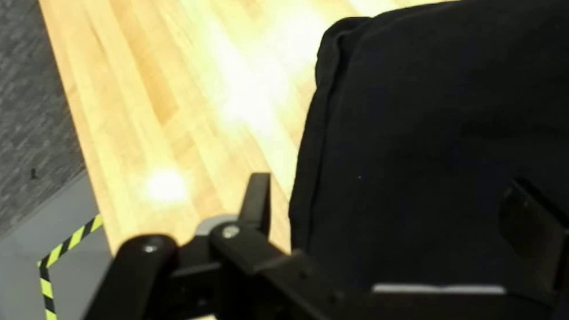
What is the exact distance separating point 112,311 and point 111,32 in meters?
0.46

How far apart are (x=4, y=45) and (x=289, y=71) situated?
8.487ft

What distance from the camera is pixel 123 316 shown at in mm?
85

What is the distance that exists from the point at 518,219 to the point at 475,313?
2.83 inches

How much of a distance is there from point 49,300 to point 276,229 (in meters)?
1.75

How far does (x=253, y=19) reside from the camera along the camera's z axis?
39.0 cm

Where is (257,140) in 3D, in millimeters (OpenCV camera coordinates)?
(-22, -17, 360)

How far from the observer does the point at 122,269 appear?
99 millimetres

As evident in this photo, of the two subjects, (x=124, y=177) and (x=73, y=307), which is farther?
(x=73, y=307)

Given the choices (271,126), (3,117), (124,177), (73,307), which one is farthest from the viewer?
(3,117)

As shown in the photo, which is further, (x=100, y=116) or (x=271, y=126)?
(x=100, y=116)

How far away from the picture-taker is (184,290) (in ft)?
0.37

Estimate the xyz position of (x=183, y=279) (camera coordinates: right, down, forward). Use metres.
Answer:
(-0.025, 0.030, 0.110)

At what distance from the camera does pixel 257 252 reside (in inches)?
4.13

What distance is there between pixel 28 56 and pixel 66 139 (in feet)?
2.12

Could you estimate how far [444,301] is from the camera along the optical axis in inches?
3.57

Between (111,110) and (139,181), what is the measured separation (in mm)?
92

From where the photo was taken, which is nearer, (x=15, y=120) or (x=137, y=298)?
(x=137, y=298)

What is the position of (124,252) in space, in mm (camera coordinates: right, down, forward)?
(-38, 22, 105)

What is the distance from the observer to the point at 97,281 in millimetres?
1652

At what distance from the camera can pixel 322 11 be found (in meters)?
0.36

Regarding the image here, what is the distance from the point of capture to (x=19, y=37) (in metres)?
2.34

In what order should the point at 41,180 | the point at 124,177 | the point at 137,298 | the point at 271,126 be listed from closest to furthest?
the point at 137,298 < the point at 271,126 < the point at 124,177 < the point at 41,180
